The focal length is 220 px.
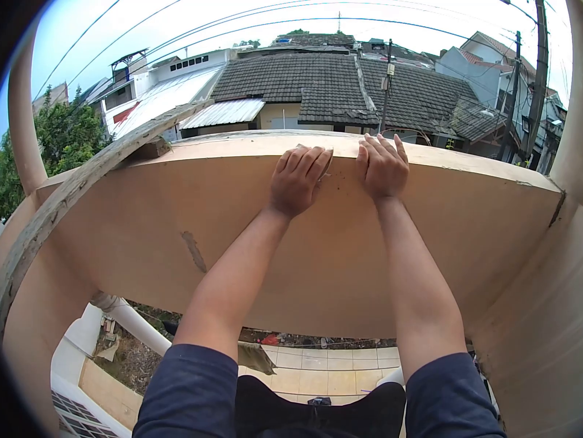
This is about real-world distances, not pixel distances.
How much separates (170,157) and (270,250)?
0.358 meters

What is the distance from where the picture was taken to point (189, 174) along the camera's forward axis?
1.621 feet

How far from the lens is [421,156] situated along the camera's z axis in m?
0.428

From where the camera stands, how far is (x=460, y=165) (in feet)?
1.308

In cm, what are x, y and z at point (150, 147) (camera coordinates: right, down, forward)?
(-38.5, -18.7, 49.4)

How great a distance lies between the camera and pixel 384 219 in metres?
0.375

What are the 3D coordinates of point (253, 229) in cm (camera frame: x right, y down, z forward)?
(-6.5, 1.8, 37.8)

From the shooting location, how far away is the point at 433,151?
456 millimetres

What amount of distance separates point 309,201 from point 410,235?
200 millimetres

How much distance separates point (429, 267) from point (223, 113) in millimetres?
10326

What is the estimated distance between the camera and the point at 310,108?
8562mm

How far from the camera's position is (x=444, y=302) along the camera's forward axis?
0.226m

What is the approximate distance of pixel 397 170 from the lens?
38.2 centimetres

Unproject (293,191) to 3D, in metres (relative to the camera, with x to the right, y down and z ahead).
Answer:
(0.003, -0.050, 0.415)

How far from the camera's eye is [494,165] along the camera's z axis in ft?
1.318
